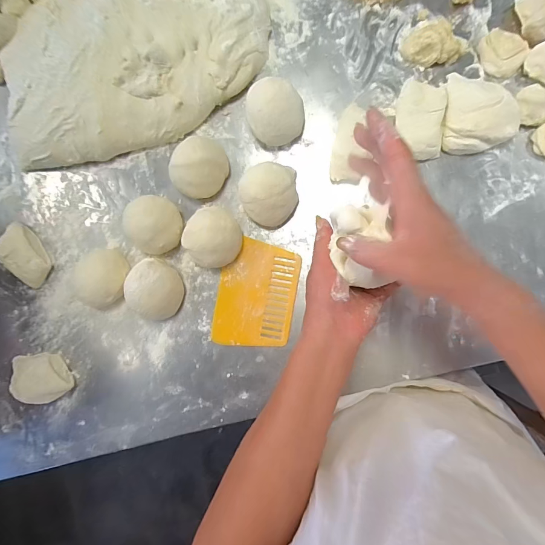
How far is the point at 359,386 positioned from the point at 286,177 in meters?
0.312

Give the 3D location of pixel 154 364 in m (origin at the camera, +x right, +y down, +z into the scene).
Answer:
(-0.185, 0.145, 0.529)

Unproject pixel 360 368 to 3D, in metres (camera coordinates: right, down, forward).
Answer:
(0.126, 0.138, 0.482)

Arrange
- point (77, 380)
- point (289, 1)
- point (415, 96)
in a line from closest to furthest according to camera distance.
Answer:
point (415, 96) < point (289, 1) < point (77, 380)

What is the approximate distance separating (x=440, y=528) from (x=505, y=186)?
0.449 metres

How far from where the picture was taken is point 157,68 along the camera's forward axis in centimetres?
46.9

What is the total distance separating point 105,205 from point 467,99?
0.545 metres

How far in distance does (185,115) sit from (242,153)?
0.096m

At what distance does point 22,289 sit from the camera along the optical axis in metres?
0.568

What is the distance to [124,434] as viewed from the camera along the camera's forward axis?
524 millimetres

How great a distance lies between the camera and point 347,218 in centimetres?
32.0

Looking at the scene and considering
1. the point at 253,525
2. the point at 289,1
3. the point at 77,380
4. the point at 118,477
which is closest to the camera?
the point at 253,525

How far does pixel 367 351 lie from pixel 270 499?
9.59 inches

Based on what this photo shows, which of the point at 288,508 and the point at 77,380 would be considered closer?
the point at 288,508

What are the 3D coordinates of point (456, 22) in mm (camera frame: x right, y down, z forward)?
(251, -341, 460)

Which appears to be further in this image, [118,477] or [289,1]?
[118,477]

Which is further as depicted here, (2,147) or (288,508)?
(2,147)

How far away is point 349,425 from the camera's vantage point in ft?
1.202

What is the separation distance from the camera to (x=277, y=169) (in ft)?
1.474

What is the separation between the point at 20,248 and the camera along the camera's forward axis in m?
0.544

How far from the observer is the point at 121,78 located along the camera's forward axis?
0.475 metres

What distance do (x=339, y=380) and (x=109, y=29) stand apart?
21.95 inches

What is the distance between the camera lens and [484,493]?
0.197 metres
